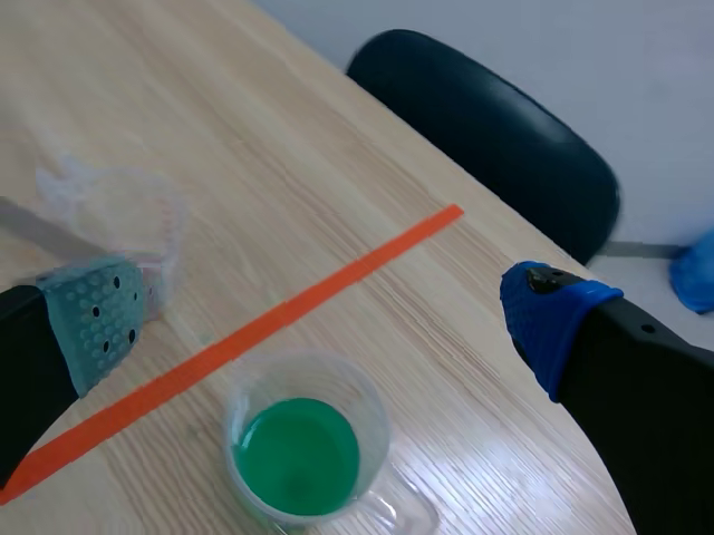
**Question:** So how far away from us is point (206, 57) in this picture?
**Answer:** I'd estimate 57.7 centimetres.

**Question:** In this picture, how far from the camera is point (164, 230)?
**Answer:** Approximately 35.6 centimetres.

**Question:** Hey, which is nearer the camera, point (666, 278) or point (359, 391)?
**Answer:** Point (359, 391), it seems.

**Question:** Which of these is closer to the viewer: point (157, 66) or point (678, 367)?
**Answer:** Point (678, 367) sits closer.

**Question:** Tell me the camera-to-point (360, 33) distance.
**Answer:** Roughly 86.2 centimetres.

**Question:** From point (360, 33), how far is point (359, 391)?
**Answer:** The distance is about 80.2 centimetres.

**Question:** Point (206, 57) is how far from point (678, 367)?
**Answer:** 64.3 centimetres or so.

